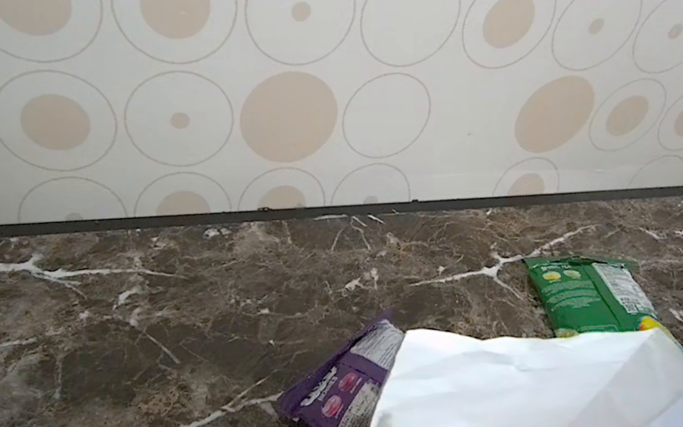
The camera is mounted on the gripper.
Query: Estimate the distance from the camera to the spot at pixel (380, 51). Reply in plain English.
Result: It's 57.3 cm away.
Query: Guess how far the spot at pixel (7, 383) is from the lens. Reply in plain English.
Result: Roughly 45.2 cm.
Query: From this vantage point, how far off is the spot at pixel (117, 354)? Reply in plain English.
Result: It's 48.5 cm away.
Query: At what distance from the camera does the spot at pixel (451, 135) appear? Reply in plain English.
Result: Looks like 67.2 cm.
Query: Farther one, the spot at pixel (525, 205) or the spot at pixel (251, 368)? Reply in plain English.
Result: The spot at pixel (525, 205), it's more distant.
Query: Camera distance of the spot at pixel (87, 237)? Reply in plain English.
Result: It's about 56.5 cm away.
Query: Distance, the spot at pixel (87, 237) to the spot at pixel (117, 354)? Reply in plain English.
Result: Just about 13.5 cm.
